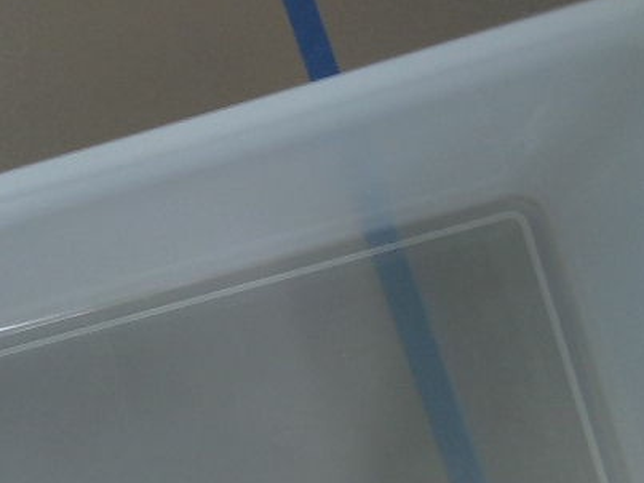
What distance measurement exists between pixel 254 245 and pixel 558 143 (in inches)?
3.62

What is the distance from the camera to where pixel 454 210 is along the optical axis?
236mm

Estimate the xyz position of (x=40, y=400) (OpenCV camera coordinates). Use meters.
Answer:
(-0.090, 0.051, 0.231)

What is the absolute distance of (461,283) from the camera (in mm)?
236

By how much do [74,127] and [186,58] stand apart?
0.145 ft

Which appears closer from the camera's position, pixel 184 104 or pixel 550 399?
pixel 550 399

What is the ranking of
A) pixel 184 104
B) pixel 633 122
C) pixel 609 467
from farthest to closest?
pixel 184 104 → pixel 609 467 → pixel 633 122

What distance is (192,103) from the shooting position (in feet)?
0.817

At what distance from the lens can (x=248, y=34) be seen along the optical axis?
0.830 ft

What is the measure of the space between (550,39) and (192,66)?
5.26 inches

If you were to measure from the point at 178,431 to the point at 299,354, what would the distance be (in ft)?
0.149

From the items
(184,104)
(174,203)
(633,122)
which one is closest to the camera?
(174,203)

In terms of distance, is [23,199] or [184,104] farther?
[184,104]

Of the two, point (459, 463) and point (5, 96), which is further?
point (5, 96)

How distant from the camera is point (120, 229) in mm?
182

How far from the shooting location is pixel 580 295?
0.760 feet

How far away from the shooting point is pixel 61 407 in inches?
9.08

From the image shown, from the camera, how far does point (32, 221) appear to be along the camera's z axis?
0.523 feet

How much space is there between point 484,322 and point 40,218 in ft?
0.450

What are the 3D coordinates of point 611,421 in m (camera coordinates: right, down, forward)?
(0.086, 0.054, 0.224)

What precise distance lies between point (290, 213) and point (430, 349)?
2.50 inches

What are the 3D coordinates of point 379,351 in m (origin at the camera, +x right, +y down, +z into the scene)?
(0.018, 0.034, 0.232)

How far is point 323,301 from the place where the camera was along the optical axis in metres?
0.235
